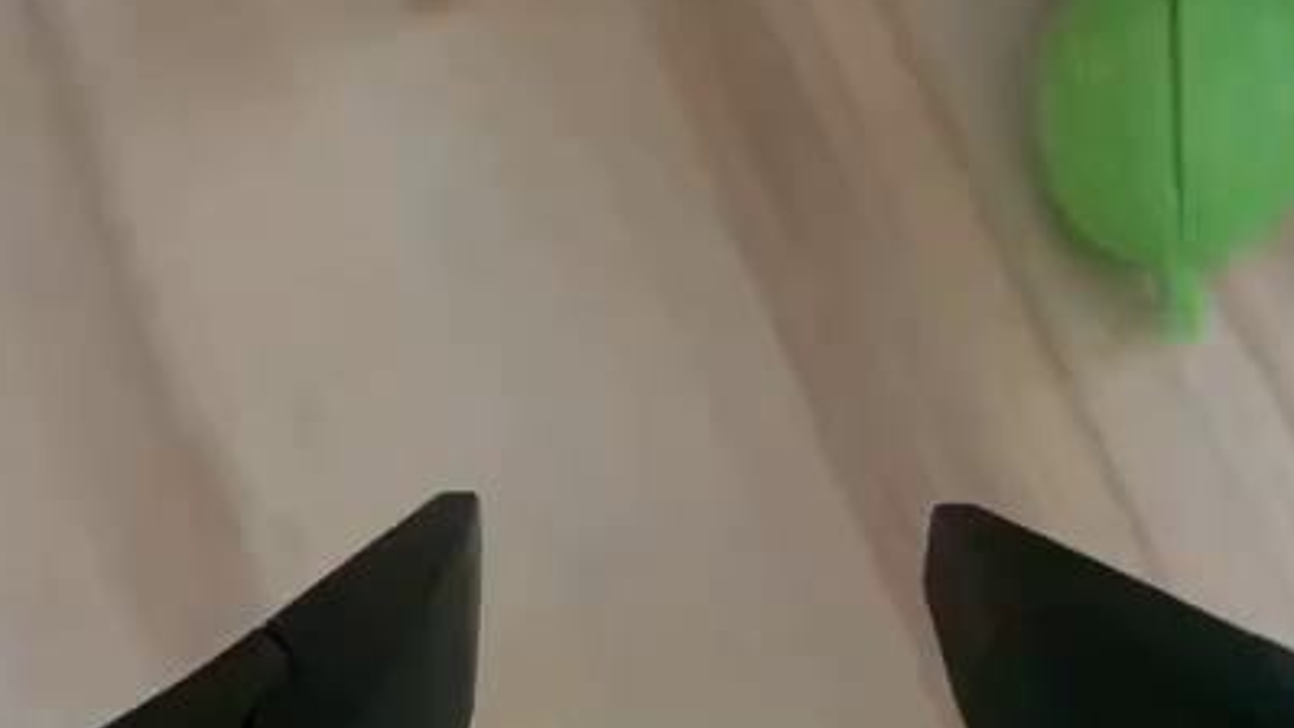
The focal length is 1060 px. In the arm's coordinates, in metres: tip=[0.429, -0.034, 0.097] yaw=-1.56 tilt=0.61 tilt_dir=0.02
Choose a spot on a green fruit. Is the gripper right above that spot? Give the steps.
Green fruit: at (1185, 79)
Where the gripper would land: (653, 588)
Error right in the picture: about 0.092 m
Error up in the picture: about 0.085 m
Picture right, in the arm's axes = (cos(yaw), sin(yaw)) = (cos(-1.56), sin(-1.56)) = (0.011, -1.000)
Picture up, in the arm's axes = (-sin(yaw), cos(yaw)) = (1.000, 0.011)
Move = error right * picture right + error up * picture up = 0.092 * (0.011, -1.000) + 0.085 * (1.000, 0.011) = (0.086, -0.091) m
Target = tip + move = (0.429, -0.034) + (0.086, -0.091) = (0.515, -0.125) m
Distance to move = sqrt(0.086^2 + (-0.091)^2) = 0.125 m
Lined up (within 0.02 m)? 0.125 >= 0.02, so no
